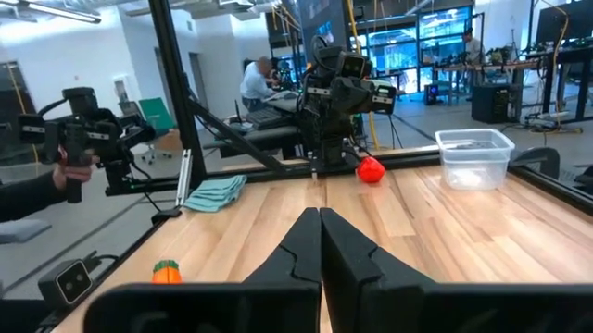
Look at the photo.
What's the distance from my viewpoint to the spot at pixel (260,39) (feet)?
Depth: 15.9 ft.
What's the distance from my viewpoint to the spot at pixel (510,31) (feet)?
Depth: 13.8 ft.
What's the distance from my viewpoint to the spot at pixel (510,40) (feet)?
Depth: 13.9 ft.
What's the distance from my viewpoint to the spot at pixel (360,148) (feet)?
Depth: 2.6 ft.
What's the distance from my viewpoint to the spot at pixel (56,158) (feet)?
Depth: 2.2 ft.
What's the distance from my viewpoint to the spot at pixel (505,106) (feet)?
Depth: 13.2 ft.
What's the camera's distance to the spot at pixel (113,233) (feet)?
Approximately 8.3 ft.
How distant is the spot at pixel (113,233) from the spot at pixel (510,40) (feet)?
Roughly 17.9 ft.
